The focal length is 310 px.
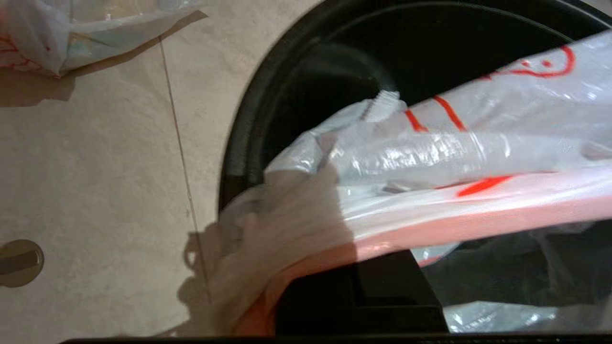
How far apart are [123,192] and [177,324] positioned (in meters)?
0.195

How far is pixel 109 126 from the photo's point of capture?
446mm

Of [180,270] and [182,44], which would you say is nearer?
[180,270]

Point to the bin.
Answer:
[296,71]

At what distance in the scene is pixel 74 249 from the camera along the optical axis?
0.407 m

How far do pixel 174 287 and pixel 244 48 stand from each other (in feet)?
1.233

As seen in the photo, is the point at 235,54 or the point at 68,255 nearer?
the point at 68,255

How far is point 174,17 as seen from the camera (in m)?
0.461

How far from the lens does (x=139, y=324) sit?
0.401 m

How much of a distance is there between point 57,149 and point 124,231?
5.93 inches

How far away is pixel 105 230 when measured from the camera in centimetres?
41.7

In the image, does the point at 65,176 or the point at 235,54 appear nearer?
the point at 65,176

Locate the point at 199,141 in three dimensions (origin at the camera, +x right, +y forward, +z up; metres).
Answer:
(-0.158, 0.458, 0.052)

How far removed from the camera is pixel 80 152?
0.433 m

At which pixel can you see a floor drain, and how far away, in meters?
(19, 263), 0.395 meters

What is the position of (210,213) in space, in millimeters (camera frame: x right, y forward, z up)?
(-136, 440, -53)

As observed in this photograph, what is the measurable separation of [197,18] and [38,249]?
405 millimetres

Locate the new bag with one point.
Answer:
[430,158]

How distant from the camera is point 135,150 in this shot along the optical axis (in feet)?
1.454

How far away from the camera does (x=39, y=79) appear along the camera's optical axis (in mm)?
446
